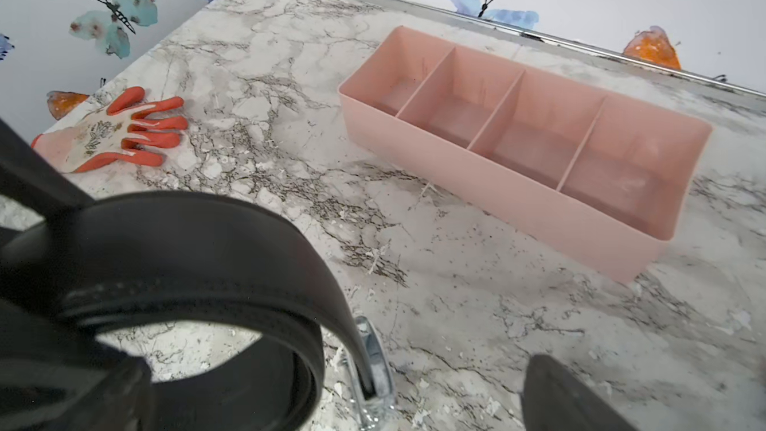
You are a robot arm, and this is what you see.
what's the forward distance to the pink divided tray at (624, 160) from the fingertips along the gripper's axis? 26.1 cm
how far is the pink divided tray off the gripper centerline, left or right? 27.5 cm to the right
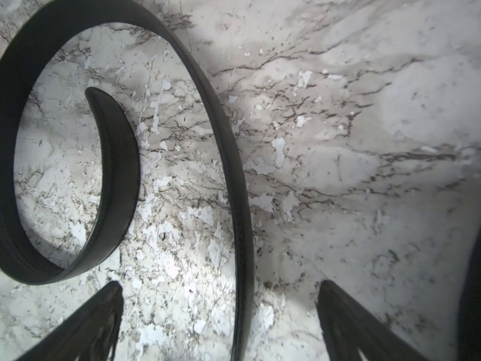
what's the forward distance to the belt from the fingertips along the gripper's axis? 18.5 cm
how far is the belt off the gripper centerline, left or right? 14.6 cm to the left
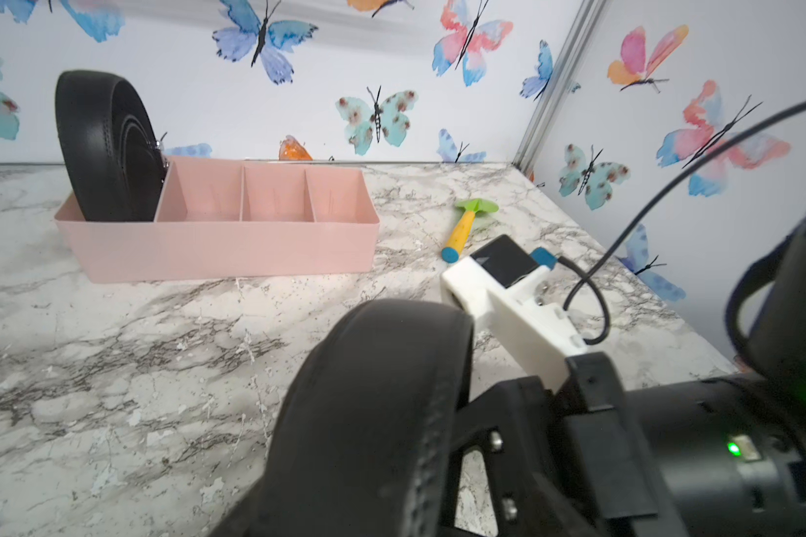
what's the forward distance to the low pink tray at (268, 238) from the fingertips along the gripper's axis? 26.7 cm
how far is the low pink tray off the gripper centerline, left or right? 13.0 cm to the left
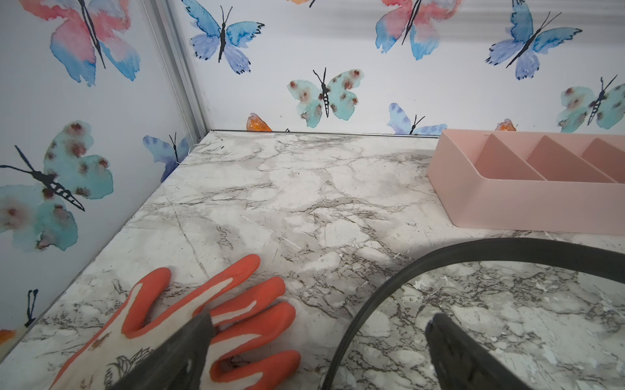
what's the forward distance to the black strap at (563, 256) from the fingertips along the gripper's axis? 11.5 cm
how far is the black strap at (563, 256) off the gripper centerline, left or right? 25.9 cm to the right
